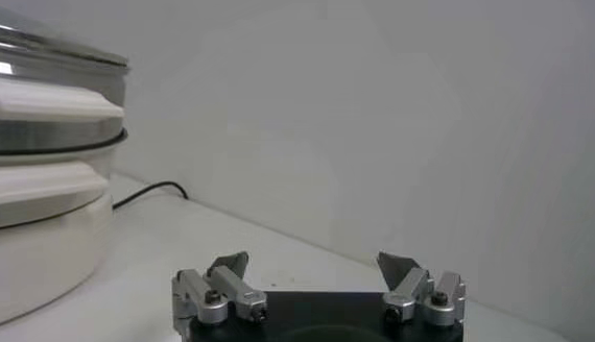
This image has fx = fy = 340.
pixel <99, 110> range from camera (cm) = 25.0
pixel <312, 333> range from camera (cm) = 13.2
nearer to lens (pixel <158, 241> / pixel <0, 326>) = pixel <0, 326>
camera depth of pixel <182, 26> (cm) = 60.4
measured distance pixel <0, 326> to pixel <158, 241> (cm) = 20.2
depth of pixel <484, 208> (cm) = 46.5
